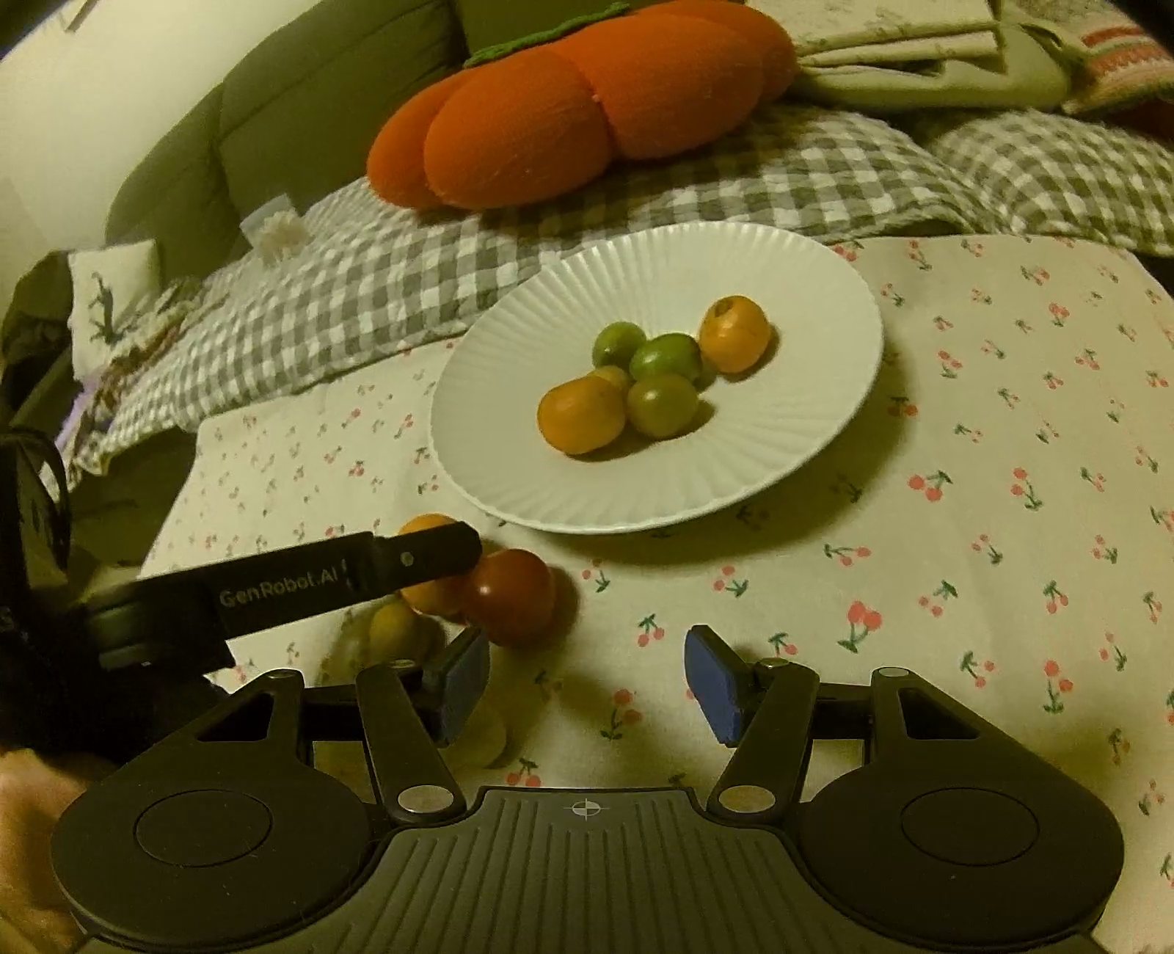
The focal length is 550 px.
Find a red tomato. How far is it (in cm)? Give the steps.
Location: (511, 584)
Edge pixels: (502, 645), (518, 549)
Size in pixels = sqrt((518 - 502)^2 + (645 - 549)^2) = 97 px
True size ≈ 3.7 cm
Distance = focal length * true size / size in pixels = 550 * 3.7 / 97 = 21.0 cm
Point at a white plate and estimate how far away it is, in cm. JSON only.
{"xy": [658, 279], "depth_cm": 28.8}
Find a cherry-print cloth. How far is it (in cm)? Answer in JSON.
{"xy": [984, 531], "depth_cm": 16.4}
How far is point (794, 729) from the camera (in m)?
0.072
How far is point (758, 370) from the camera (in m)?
0.237
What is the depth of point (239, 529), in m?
0.340
